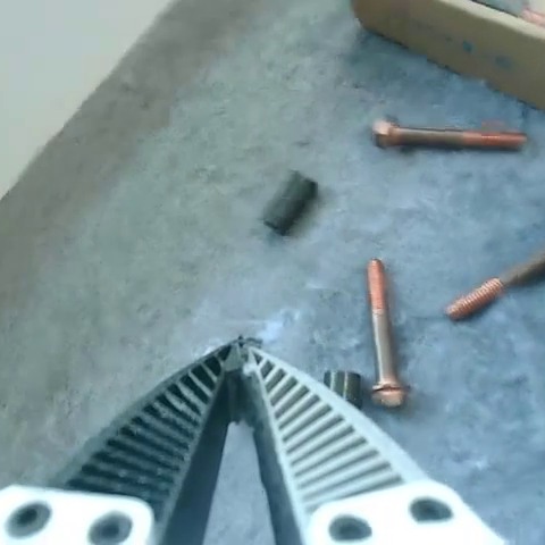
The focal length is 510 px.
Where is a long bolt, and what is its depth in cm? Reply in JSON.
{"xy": [388, 392], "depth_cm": 23.0}
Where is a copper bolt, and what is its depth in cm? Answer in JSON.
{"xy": [388, 133], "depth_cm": 27.6}
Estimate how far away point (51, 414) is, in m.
0.332
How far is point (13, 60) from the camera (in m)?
0.388
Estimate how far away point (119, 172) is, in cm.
38.3
